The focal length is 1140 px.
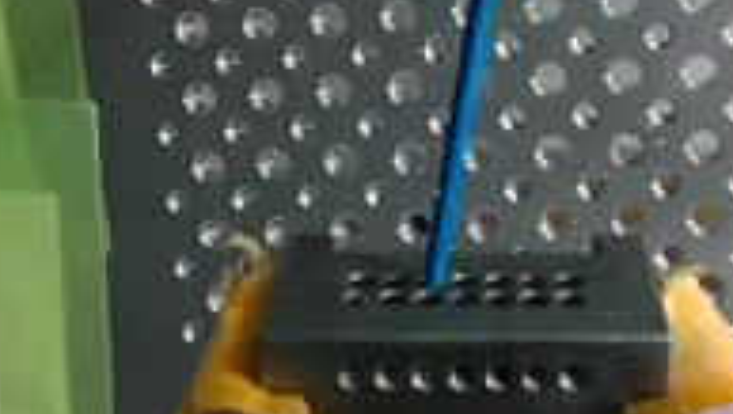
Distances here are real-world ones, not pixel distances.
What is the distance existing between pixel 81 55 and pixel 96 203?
0.144 feet

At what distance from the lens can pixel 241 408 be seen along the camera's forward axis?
12.3 centimetres

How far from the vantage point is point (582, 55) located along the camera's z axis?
0.30 m

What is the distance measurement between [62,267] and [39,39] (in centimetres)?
6.8

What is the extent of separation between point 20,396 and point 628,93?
0.684 ft

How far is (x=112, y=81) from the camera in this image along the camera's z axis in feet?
1.10

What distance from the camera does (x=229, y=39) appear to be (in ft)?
1.06

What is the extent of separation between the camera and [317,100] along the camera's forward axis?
12.65 inches

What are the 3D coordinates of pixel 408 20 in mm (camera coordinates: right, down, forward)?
(11, -51, 311)

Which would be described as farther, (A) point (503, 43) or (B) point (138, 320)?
(B) point (138, 320)

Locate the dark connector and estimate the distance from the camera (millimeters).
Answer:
(469, 328), 122 millimeters

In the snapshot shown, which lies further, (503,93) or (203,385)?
(503,93)

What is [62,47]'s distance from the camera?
33.6cm

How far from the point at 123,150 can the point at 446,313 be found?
0.753ft

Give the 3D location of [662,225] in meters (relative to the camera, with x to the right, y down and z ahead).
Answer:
(0.081, 0.005, 0.307)

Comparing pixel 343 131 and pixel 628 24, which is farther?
pixel 343 131

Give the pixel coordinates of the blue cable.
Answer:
(488,17)

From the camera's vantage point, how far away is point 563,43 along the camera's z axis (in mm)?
301

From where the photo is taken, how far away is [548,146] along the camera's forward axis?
310 mm
